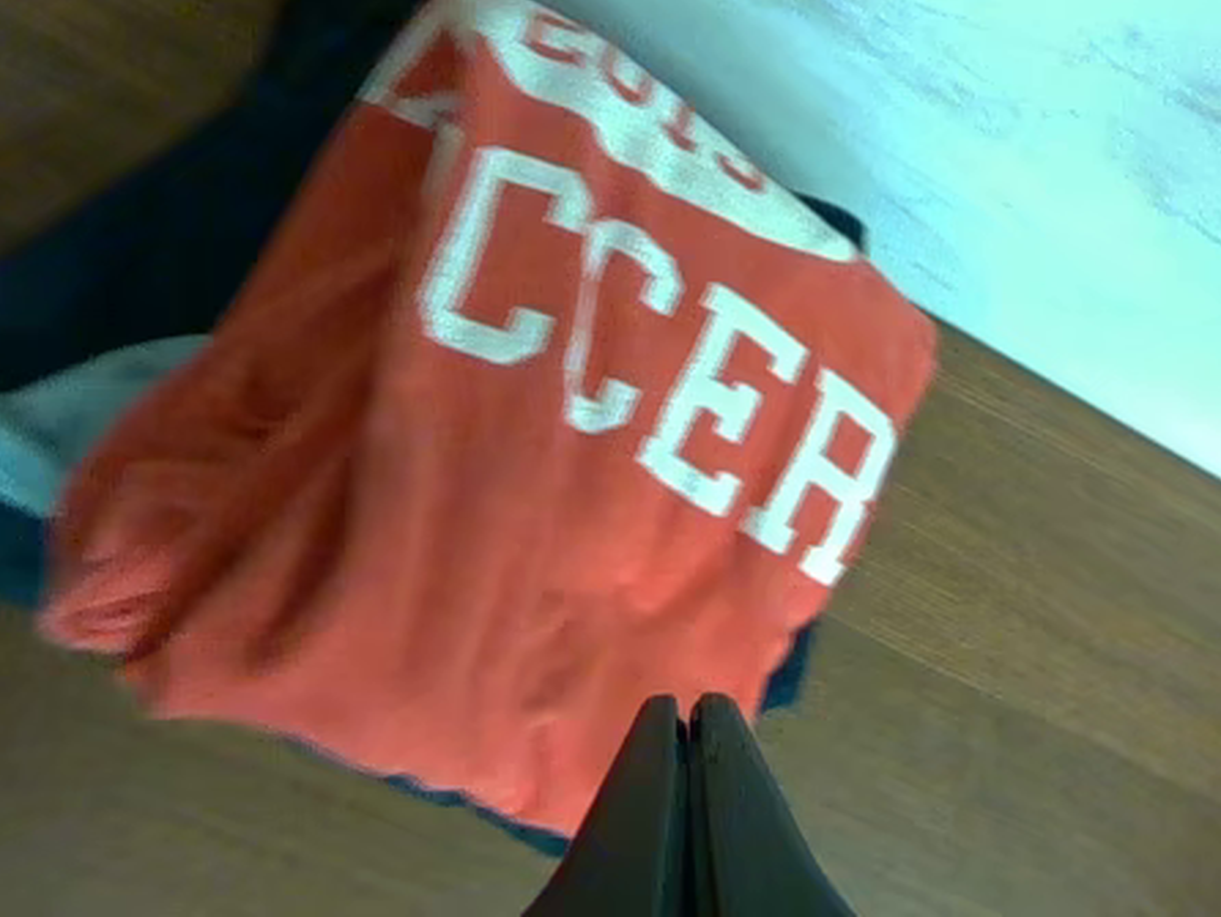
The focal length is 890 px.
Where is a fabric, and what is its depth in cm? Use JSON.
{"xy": [472, 510], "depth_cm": 22.2}
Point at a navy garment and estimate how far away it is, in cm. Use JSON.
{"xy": [127, 275], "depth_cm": 26.9}
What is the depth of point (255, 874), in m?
0.294
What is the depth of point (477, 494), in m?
0.222
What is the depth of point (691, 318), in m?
0.238
